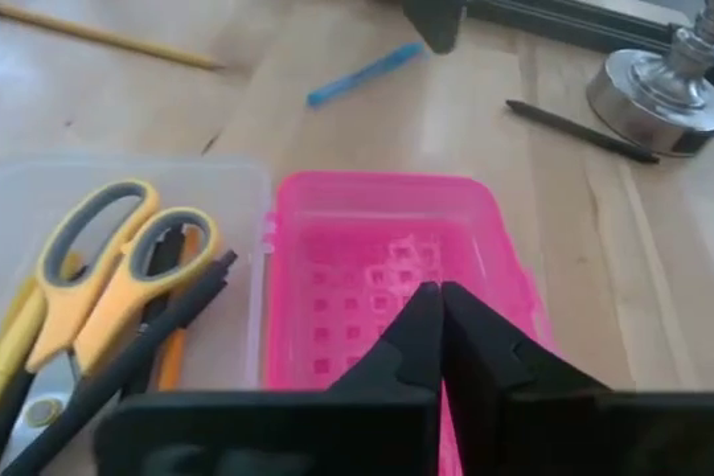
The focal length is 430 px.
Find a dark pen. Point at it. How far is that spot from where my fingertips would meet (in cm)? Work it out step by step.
Where the fingertips would meet: pixel (443, 310), depth ≈ 10.9 cm
Dark pen: pixel (528, 111), depth ≈ 38.8 cm
Ahead = object depth − fingertip depth = 38.8 − 10.9 = 27.9 cm
Right of the fingertips ≈ 10.4 cm
Down from the fingertips ≈ -13.2 cm
Distance = √(ahead² + right² + down²) = √(27.9² + 10.4² + (-13.2)²) = 32.6 cm
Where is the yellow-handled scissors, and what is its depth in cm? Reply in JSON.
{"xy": [95, 302], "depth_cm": 19.6}
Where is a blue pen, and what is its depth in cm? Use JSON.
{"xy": [410, 50], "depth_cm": 41.2}
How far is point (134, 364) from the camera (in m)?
0.182
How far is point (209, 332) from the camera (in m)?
0.212
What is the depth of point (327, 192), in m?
0.261
